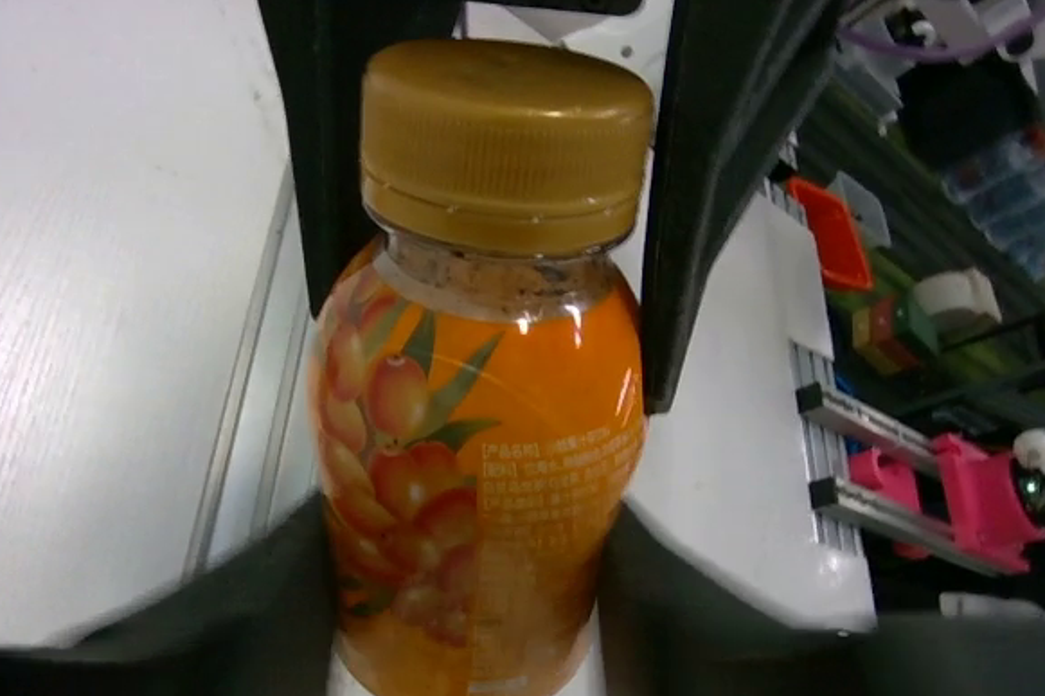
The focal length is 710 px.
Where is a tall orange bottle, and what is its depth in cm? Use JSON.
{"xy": [477, 387], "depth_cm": 9.4}
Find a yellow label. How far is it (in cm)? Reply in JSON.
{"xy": [481, 441], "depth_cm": 9.7}
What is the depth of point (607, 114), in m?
0.083
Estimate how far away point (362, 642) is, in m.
0.129
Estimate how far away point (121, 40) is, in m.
0.434
